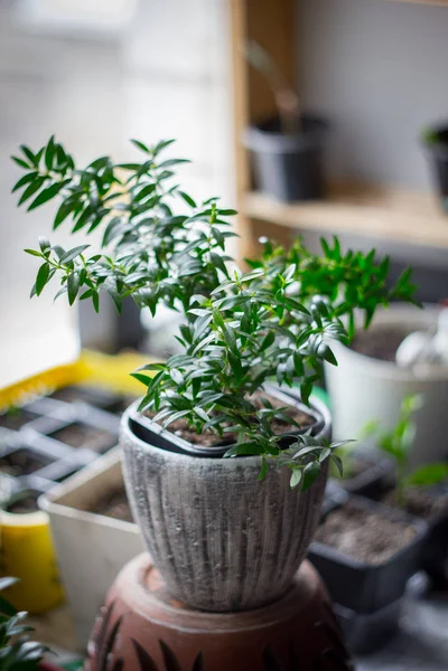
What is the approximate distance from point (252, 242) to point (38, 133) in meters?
0.52

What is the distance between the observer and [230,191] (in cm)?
194

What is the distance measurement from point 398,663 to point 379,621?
6 cm

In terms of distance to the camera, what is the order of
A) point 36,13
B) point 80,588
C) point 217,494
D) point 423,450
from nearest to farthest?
point 217,494 → point 80,588 → point 423,450 → point 36,13

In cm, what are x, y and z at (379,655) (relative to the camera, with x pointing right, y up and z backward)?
(19, -40, -110)

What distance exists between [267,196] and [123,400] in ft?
1.88

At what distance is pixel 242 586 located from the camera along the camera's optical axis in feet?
2.43

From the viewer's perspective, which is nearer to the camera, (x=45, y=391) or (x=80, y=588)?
(x=80, y=588)

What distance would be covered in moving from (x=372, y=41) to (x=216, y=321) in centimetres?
130

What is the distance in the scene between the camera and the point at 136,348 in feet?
5.59

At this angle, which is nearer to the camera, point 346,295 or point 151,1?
point 346,295

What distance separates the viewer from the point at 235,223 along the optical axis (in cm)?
187

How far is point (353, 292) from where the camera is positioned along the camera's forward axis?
780 mm

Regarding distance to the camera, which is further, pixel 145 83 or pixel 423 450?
pixel 145 83

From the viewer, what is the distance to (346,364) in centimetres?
138

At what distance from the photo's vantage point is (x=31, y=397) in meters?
1.49

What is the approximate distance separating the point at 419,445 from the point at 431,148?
1.72 feet

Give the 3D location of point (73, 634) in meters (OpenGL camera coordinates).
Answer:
(-0.18, -0.37, -1.09)

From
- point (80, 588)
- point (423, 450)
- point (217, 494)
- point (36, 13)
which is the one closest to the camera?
point (217, 494)

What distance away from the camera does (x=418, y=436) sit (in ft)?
4.43

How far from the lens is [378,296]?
31.3 inches

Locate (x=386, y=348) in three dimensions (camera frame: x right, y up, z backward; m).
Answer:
(0.27, -0.02, -1.47)

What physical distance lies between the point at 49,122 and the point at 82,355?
644 mm
